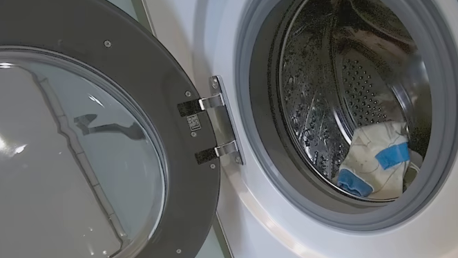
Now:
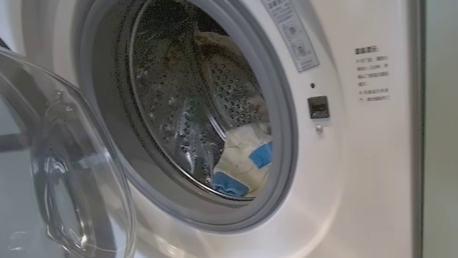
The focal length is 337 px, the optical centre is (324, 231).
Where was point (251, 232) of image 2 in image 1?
[380, 236]
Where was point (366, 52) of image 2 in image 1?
out of view
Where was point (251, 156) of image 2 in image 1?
[377, 156]
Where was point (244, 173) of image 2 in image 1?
[368, 173]
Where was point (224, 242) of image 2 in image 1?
[347, 242]
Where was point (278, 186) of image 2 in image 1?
[423, 191]
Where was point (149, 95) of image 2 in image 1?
[285, 86]
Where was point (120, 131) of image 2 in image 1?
[263, 121]
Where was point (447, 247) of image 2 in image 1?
out of view
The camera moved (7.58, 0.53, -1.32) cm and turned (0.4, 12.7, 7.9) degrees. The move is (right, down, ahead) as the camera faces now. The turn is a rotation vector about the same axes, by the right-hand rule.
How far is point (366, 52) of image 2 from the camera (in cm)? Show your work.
In image 1: out of view, so can't triangulate
Depth ≈ 28.4 cm
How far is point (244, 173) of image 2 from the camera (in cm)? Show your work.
In image 1: (368, 173)
Lens distortion: small
With the camera's turn undone = (368, 173) rotated by (-0.4, -12.7, -7.9) degrees = (285, 175)
Disparity in x = 285 - 244 = 41 px
Pixels from centre = 285 - 324 = -39 px
Depth = (focal length * move right - pixels from centre * move ahead) / disparity = (337 * 7.58 - (-39) * (-1.32)) / 41 = (2554.46 - 51.48) / 41 = 2502.98 / 41 = 61.0 cm
